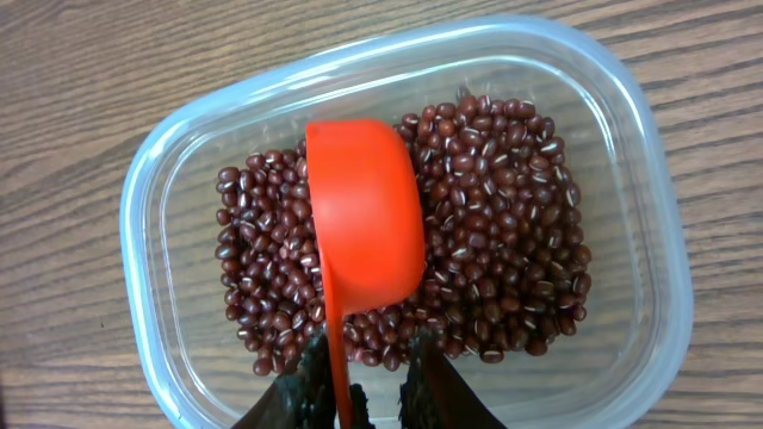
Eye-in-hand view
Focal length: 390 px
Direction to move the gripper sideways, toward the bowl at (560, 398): right.
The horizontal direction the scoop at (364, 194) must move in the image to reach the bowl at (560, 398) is right.
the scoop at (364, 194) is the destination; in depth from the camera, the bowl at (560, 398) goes closer
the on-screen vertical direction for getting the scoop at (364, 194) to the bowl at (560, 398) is down
